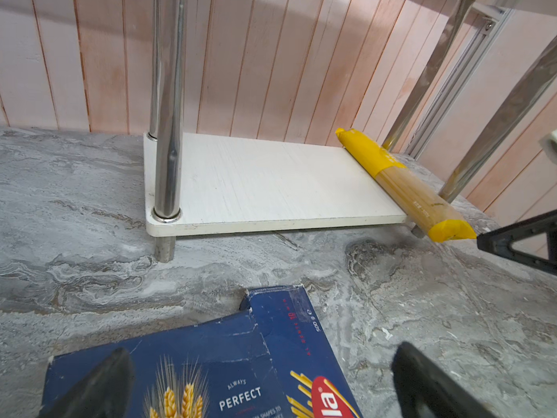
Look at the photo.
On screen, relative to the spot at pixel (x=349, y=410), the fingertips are higher.
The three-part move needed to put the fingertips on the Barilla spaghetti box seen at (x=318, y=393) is 4 centimeters to the right, 13 centimeters down and 6 centimeters forward.
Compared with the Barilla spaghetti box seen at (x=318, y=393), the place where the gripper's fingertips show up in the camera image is higher.
